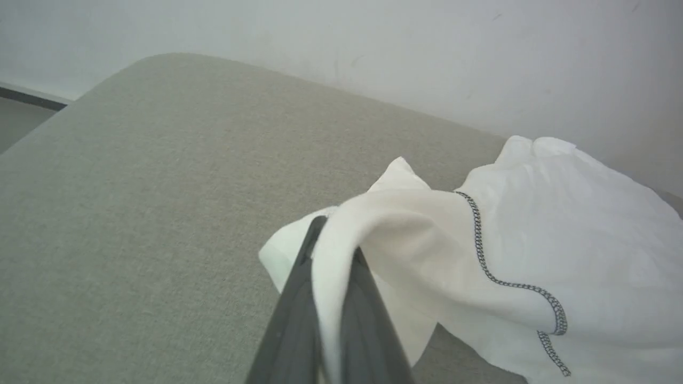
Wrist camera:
the spot at pixel (105, 26)-the spot at pixel (82, 286) closer to camera: the spot at pixel (82, 286)
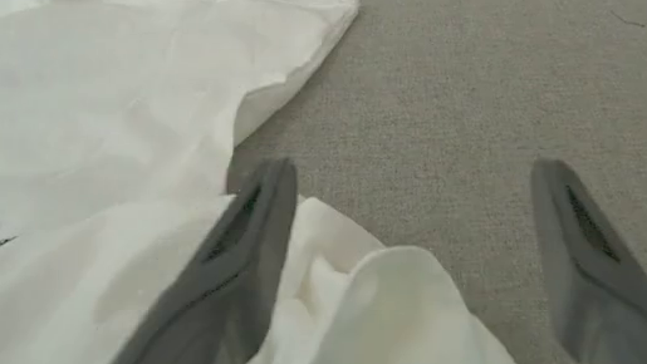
the spot at pixel (58, 156)-the spot at pixel (625, 24) closer to camera: the spot at pixel (58, 156)
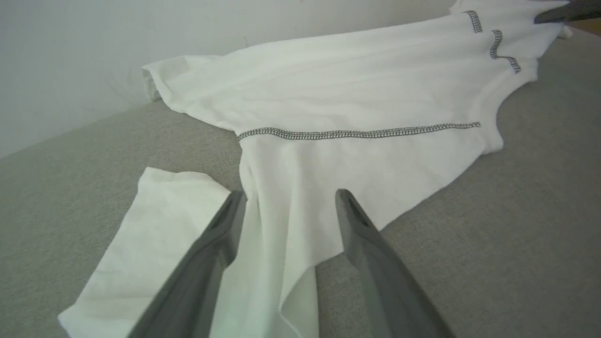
the spot at pixel (112, 310)-the spot at pixel (273, 21) closer to camera: the spot at pixel (112, 310)
